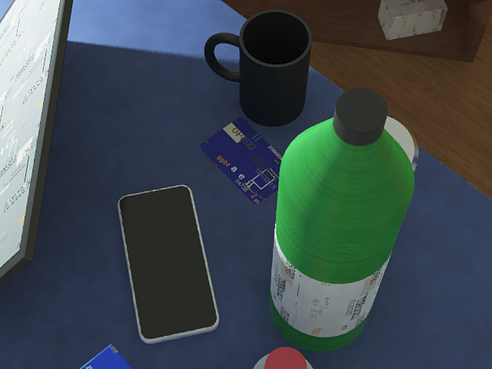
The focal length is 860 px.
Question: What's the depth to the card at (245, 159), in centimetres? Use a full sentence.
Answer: The card at (245, 159) lies at roughly 83.8 centimeters from the camera.

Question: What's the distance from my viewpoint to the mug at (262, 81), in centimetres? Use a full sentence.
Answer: From where the picture was taken, the mug at (262, 81) is about 79.4 centimeters away.

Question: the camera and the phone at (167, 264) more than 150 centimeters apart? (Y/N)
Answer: N

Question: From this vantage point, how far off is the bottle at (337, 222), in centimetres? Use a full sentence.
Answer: Measured from the camera, the bottle at (337, 222) is 53.8 centimeters away.

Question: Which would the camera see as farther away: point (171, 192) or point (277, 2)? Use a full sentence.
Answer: Of the pair point (171, 192) and point (277, 2), the one farther out is point (277, 2).

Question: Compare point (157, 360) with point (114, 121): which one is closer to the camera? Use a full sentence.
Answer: Of point (157, 360) and point (114, 121), the shallower in depth is point (157, 360).

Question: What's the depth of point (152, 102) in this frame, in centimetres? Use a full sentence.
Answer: Relative to the camera, point (152, 102) sits at a depth of 87.0 centimeters.

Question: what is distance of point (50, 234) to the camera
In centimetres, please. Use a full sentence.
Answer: Along the camera's viewing axis, point (50, 234) is 79.9 centimeters out.

